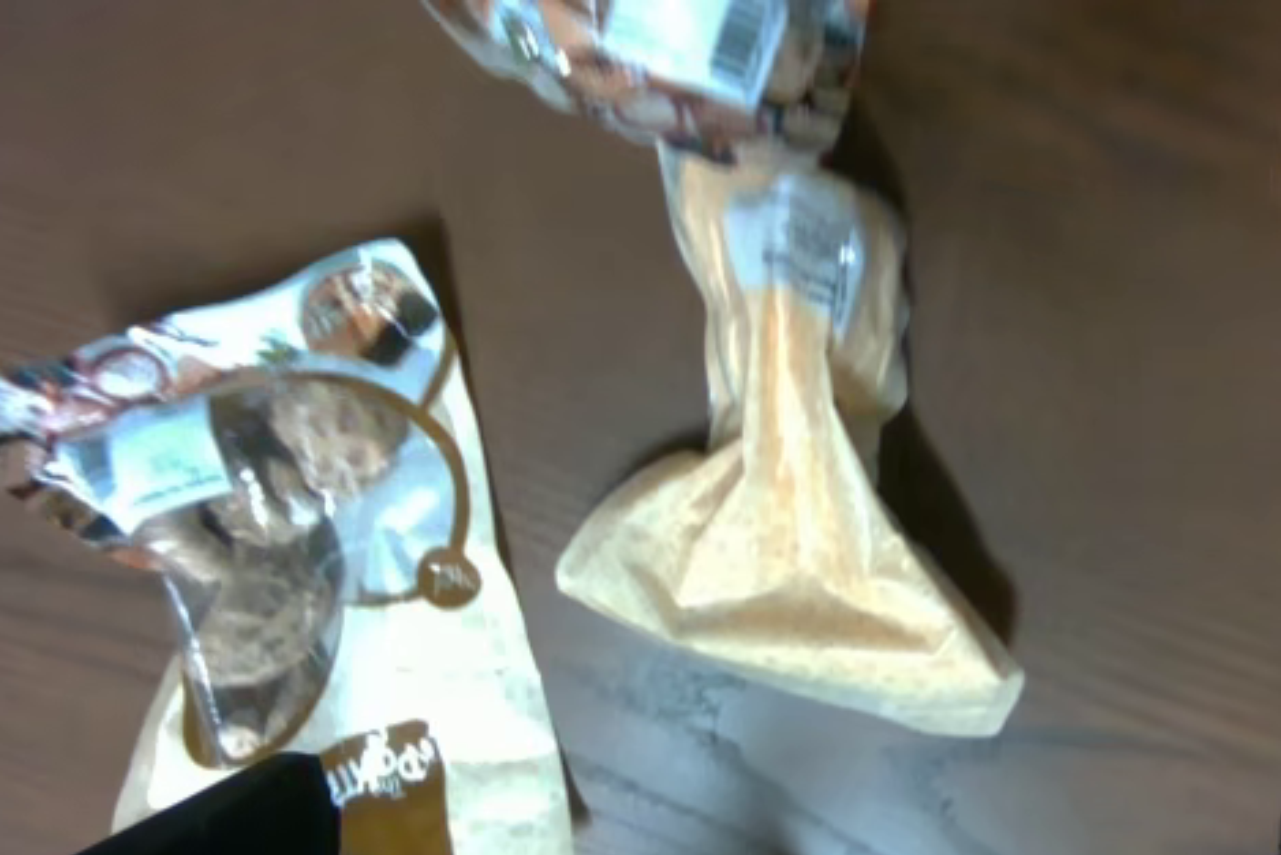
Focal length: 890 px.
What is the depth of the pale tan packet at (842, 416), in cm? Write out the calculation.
True span ≈ 15.0 cm
Endpoints: (775, 685), (893, 216)
Span in pixels = √((893 − 775)² + (685 − 216)²) = 484 px
Depth = focal length × true span ÷ span in pixels = 890 × 15.0 ÷ 484 = 27.6 cm
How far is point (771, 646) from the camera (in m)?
0.275
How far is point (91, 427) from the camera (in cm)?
28.3
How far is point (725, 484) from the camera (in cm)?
27.7
